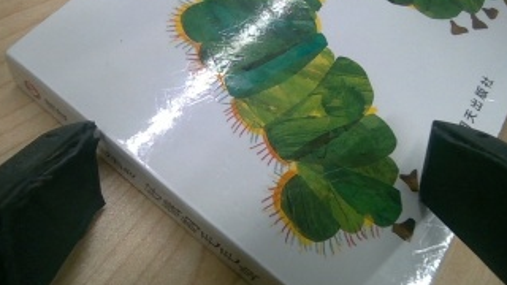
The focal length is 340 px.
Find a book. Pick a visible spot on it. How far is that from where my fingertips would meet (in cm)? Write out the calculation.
Where the fingertips would meet: pixel (255, 135), depth ≈ 11.2 cm
Book: pixel (263, 54), depth ≈ 9.7 cm
Forward = object depth − fingertip depth = 9.7 − 11.2 = -1.5 cm
Right of the fingertips ≈ 0.1 cm
Down from the fingertips ≈ -2.4 cm
Distance = √(forward² + right² + down²) = √((-1.5)² + 0.1² + (-2.4)²) = 2.8 cm
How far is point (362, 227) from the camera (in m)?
0.084
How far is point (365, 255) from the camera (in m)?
0.081
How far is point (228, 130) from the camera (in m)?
0.086
